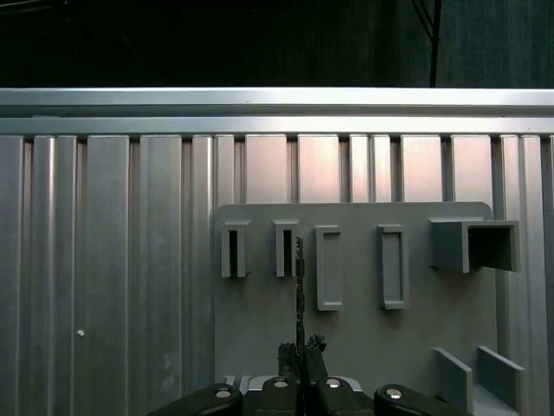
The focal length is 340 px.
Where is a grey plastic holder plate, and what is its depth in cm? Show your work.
Pixel: (379, 346)
Endpoints: (215, 298), (494, 298)
Size in pixels = 494 - 215 = 279 px
Actual size ≈ 20.7 cm
Distance = focal length × actual size / size in pixels = 340 × 20.7 / 279 = 25.2 cm
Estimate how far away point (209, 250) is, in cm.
25.5
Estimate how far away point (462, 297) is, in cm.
25.3
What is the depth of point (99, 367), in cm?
25.0
